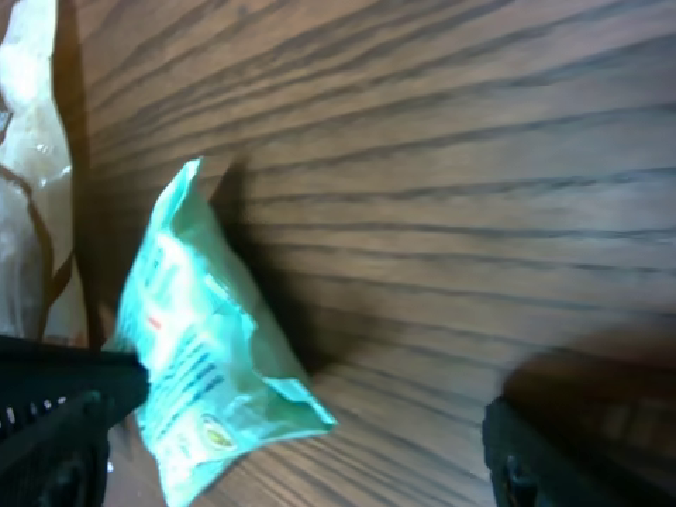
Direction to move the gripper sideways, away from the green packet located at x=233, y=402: right.
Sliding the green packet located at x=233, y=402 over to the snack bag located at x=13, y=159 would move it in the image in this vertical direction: up.
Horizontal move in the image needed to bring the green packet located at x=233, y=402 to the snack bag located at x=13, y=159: left.
